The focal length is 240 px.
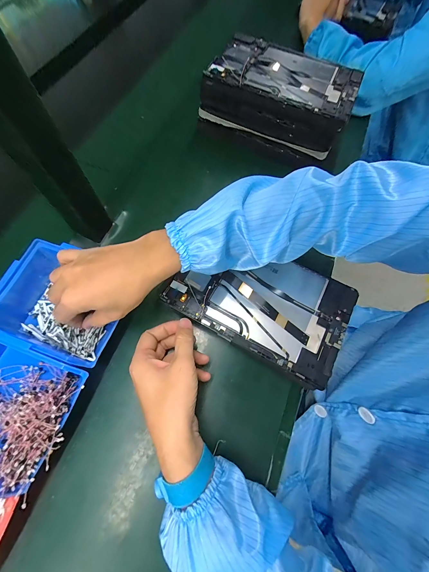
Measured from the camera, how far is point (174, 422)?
0.742ft

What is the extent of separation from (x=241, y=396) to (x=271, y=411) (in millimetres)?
42

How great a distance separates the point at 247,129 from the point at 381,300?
55.3 cm

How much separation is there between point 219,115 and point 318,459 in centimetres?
59.8

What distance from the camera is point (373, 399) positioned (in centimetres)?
28.8

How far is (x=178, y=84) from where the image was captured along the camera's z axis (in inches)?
46.27

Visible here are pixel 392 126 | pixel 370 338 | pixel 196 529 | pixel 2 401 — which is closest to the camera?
pixel 196 529

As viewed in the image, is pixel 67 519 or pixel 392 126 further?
pixel 392 126

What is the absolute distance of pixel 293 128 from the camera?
403mm

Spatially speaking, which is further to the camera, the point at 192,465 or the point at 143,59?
the point at 143,59

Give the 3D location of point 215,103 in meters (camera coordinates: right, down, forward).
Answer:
(0.003, -0.316, 0.424)

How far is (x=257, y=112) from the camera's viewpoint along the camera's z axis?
40.4 cm

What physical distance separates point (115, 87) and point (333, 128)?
1334 mm

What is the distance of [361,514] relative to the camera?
262mm

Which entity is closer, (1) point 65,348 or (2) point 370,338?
(1) point 65,348

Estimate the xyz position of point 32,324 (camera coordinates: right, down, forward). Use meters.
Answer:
(-0.242, 0.051, 0.326)

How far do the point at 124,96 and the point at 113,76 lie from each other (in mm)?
86

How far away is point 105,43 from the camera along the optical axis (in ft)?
3.628

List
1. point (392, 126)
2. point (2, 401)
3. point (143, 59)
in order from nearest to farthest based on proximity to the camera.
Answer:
1. point (2, 401)
2. point (392, 126)
3. point (143, 59)

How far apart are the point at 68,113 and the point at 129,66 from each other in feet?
1.232

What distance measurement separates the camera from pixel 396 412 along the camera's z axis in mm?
253

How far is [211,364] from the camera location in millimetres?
327

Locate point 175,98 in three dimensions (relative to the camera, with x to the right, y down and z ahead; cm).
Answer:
(-19.7, -94.0, 122.5)
